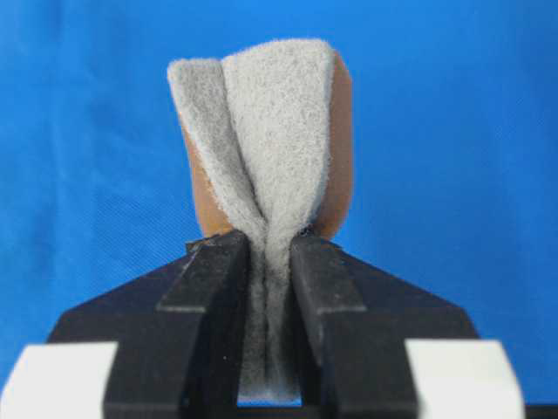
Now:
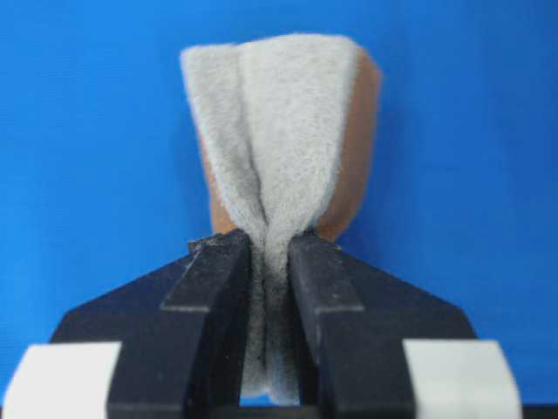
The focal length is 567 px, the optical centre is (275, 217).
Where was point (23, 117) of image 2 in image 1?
hidden
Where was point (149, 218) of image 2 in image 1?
hidden
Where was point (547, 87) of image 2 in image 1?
out of view
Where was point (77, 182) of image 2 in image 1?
hidden
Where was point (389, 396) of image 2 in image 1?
on the gripper
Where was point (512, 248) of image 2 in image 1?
out of view
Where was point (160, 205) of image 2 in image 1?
hidden
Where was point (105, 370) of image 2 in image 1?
on the gripper
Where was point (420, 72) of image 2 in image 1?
out of view
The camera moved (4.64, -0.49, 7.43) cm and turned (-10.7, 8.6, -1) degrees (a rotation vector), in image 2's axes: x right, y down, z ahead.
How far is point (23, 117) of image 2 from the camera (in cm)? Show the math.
Match in image 1: hidden, so can't triangulate
Depth by eye ~ 18.9 cm
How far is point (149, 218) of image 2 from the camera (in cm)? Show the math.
Match in image 1: hidden, so can't triangulate
Depth by eye ~ 18.4 cm
